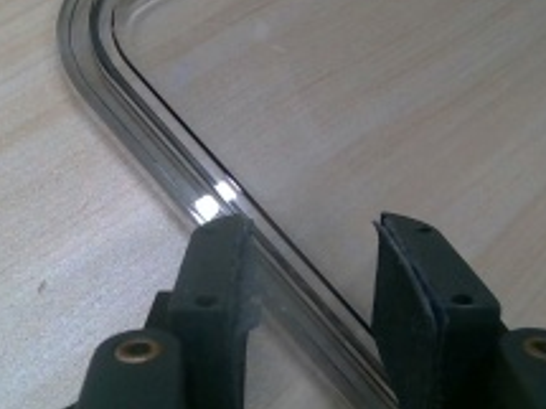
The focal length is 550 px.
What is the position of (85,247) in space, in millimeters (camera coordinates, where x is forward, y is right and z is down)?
(113, -39, 9)

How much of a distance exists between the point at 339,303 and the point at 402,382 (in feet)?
0.10

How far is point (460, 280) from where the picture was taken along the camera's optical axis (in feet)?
0.25

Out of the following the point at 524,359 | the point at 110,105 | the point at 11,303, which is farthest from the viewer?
the point at 110,105

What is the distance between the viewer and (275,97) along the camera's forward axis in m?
0.14

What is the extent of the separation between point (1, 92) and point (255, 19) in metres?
0.07

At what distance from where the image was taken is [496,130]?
0.505ft

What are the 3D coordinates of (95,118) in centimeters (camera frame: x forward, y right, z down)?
(12.6, -4.1, -2.0)

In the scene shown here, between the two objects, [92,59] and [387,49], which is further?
[387,49]

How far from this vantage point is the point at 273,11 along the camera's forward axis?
151mm

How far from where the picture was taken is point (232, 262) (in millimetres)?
80

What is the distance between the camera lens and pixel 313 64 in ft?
0.48

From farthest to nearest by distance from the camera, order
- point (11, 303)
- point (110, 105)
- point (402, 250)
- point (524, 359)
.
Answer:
point (110, 105)
point (11, 303)
point (402, 250)
point (524, 359)

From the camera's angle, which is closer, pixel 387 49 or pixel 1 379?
pixel 1 379

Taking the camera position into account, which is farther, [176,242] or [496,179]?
[496,179]

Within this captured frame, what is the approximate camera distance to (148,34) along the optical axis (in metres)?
0.14

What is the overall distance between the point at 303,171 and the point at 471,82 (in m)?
0.06

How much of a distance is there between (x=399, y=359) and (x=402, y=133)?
0.250ft

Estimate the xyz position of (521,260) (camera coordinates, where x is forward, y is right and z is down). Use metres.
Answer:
(0.139, 0.062, 0.014)

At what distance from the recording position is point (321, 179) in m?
0.13

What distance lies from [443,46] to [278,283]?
94mm

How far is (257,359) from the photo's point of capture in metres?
0.11
